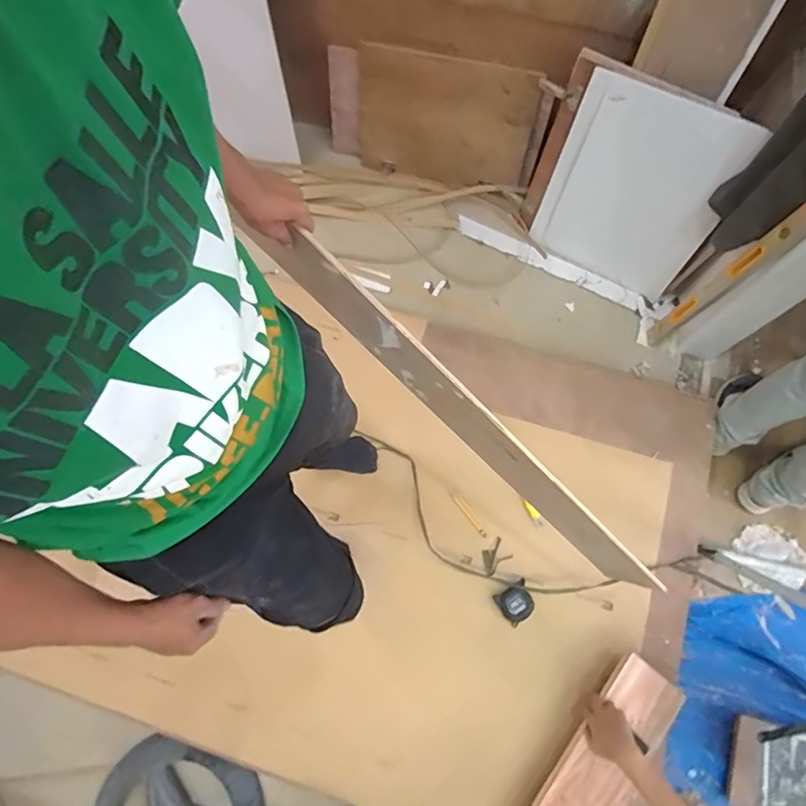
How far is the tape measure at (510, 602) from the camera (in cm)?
125.7
